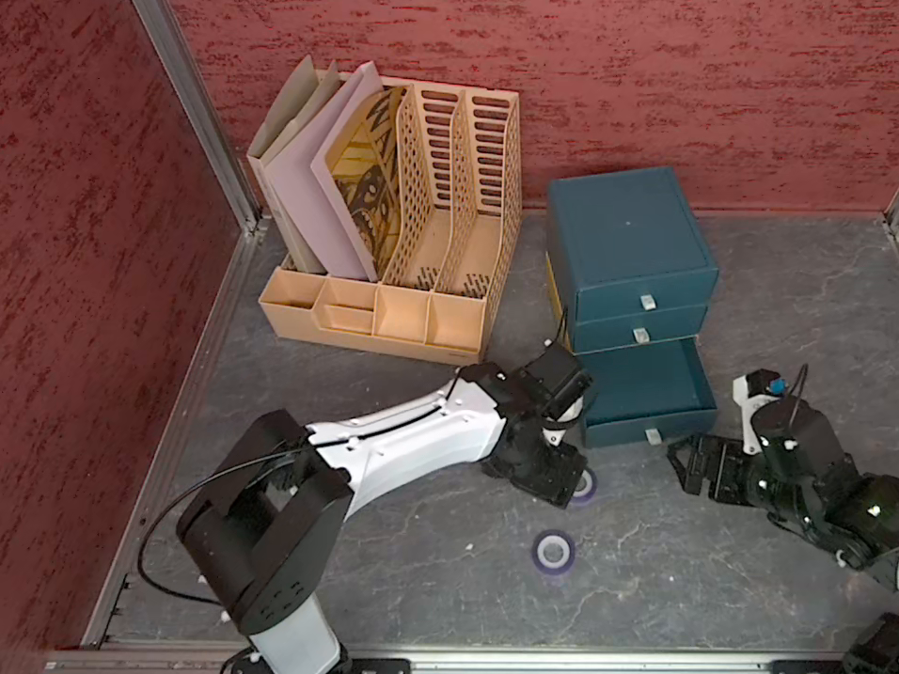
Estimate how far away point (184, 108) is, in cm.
105.9
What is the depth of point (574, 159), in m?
1.18
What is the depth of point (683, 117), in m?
1.11
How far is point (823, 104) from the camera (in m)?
1.10
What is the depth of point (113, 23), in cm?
89.1
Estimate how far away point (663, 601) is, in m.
0.83
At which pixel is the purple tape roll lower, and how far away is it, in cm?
(553, 552), 85.7 cm
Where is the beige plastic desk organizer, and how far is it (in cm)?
(464, 164), 112.0 cm
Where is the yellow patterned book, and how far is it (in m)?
(365, 164), 0.987 m
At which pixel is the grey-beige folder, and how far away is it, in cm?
(309, 86), 96.8 cm
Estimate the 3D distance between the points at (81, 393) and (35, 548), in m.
0.17
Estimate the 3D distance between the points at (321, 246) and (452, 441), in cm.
52.5
